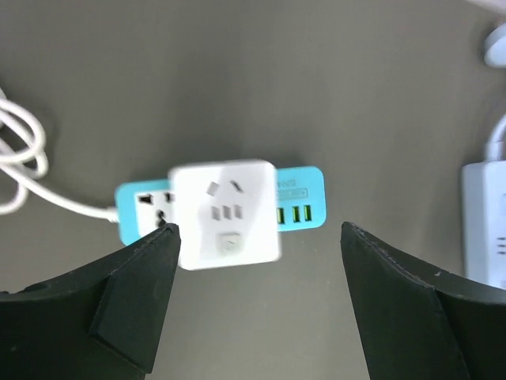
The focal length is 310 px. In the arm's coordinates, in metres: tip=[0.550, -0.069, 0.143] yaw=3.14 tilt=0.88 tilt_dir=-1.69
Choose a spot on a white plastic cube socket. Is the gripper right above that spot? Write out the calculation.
White plastic cube socket: pixel (224, 207)
Where the gripper would land: (252, 223)
Error right in the image ≈ -0.017 m
Error up in the image ≈ 0.009 m
Image right, in the arm's axes = (cos(yaw), sin(yaw)) = (cos(3.14), sin(3.14)) = (-1.000, 0.002)
Image up, in the arm's axes = (-sin(yaw), cos(yaw)) = (-0.002, -1.000)
Move = error right · image right + error up · image up = -0.017 · (-1.000, 0.002) + 0.009 · (-0.002, -1.000) = (0.017, -0.009) m
Goal = tip + move = (0.550, -0.069) + (0.017, -0.009) = (0.567, -0.078) m
Distance to move = √(0.017² + (-0.009)²) = 0.019 m
Lined up (within 0.02 m)? 0.019 < 0.02, so yes
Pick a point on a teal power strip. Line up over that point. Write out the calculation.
Teal power strip: pixel (301, 185)
Where the gripper would land: (252, 223)
Error right in the image ≈ 0.044 m
Error up in the image ≈ 0.022 m
Image right, in the arm's axes = (cos(yaw), sin(yaw)) = (cos(3.14), sin(3.14)) = (-1.000, 0.002)
Image up, in the arm's axes = (-sin(yaw), cos(yaw)) = (-0.002, -1.000)
Move = error right · image right + error up · image up = 0.044 · (-1.000, 0.002) + 0.022 · (-0.002, -1.000) = (-0.044, -0.022) m
Goal = tip + move = (0.550, -0.069) + (-0.044, -0.022) = (0.506, -0.091) m
Distance to move = √((-0.044)² + (-0.022)²) = 0.049 m
Already lined up (within 0.02 m)? 0.049 ≥ 0.02, so no
